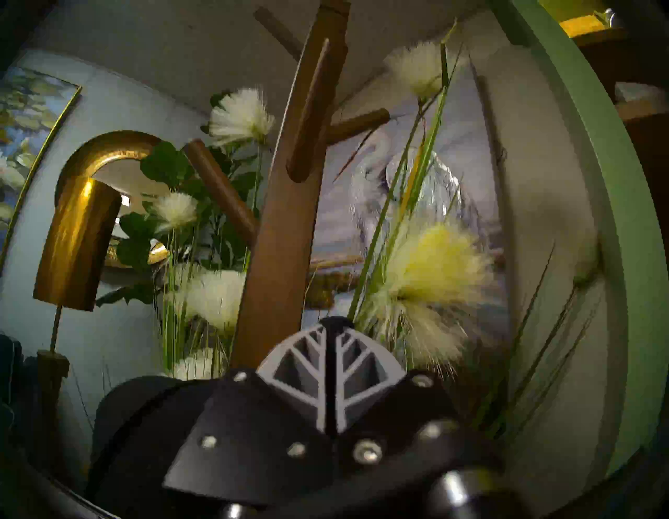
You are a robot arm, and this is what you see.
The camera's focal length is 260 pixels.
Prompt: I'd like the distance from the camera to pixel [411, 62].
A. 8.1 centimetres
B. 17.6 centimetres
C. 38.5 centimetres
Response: C

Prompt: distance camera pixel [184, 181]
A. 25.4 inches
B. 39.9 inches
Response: B

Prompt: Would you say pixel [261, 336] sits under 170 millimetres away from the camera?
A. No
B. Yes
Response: A

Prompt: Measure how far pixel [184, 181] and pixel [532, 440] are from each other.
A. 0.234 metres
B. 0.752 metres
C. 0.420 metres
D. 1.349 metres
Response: D

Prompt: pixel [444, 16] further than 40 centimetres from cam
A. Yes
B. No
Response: A

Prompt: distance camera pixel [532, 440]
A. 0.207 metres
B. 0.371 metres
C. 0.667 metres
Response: B

